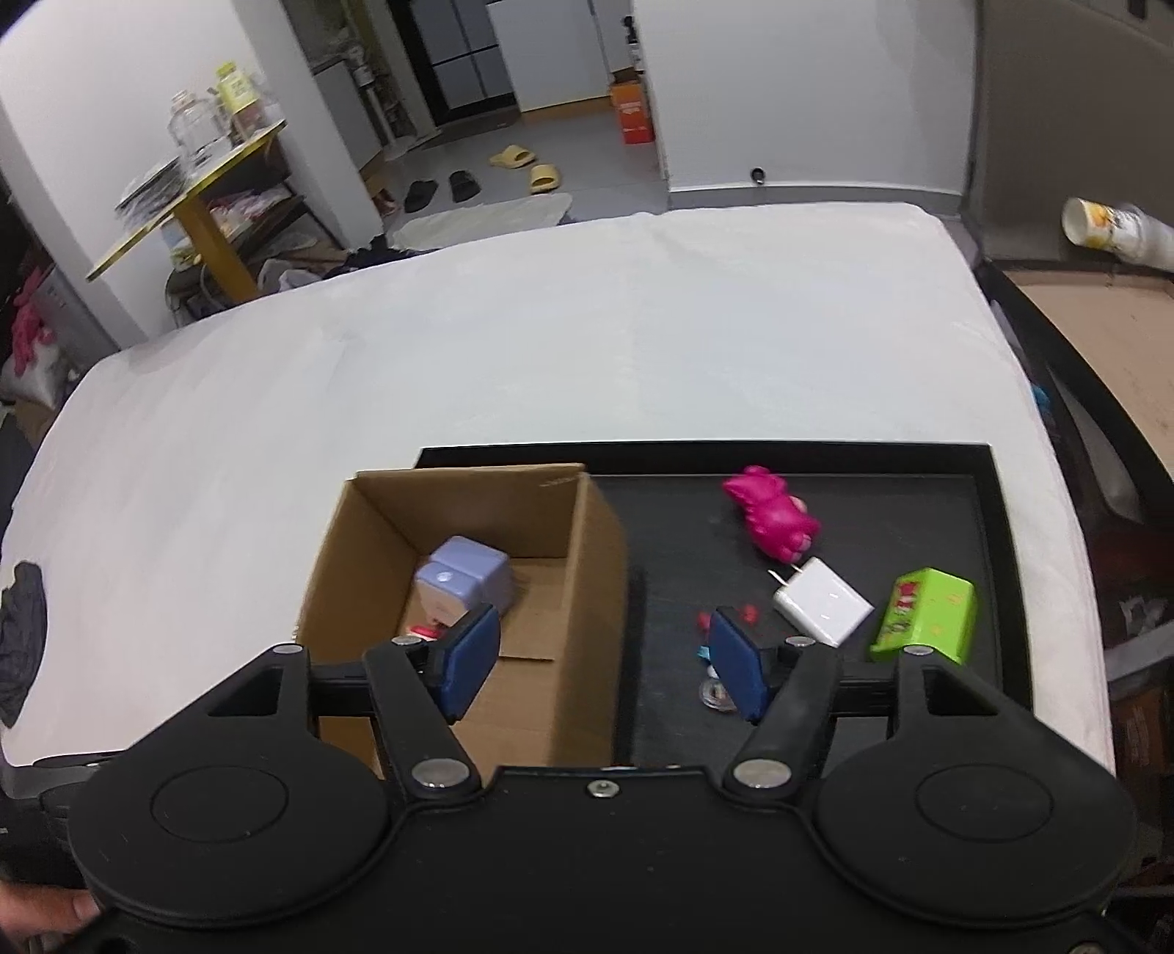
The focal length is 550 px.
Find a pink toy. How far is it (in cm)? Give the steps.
Location: (770, 514)
Opposite edges: (747, 533), (792, 495)
Apparent size = sqrt((792 - 747)^2 + (533 - 495)^2) = 59 px
Actual size ≈ 3.5 cm
Depth = focal length * actual size / apparent size = 550 * 3.5 / 59 = 32.6 cm
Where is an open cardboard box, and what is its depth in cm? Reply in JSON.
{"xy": [587, 558], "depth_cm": 25.7}
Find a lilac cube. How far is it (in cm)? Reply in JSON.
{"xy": [462, 580], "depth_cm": 30.4}
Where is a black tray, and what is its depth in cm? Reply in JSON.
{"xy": [918, 514], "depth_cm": 31.8}
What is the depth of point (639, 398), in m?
0.44
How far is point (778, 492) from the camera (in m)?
0.32
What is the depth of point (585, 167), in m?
1.80
